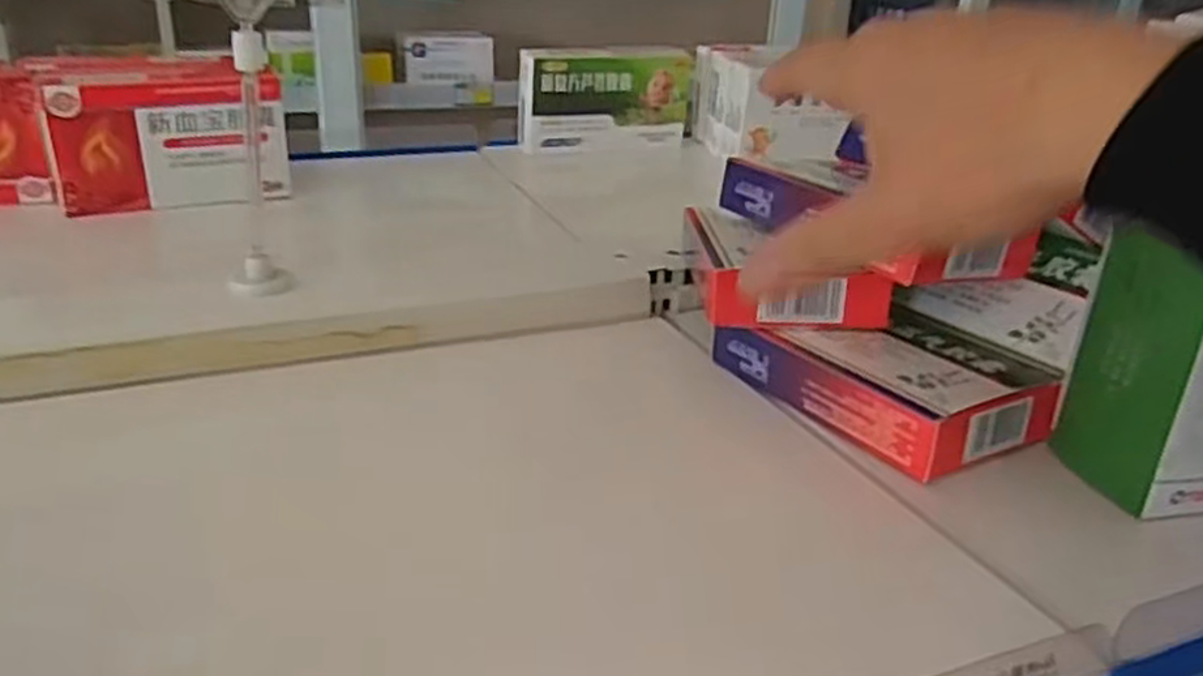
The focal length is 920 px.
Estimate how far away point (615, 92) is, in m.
0.739
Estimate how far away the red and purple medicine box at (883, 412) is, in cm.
38.5
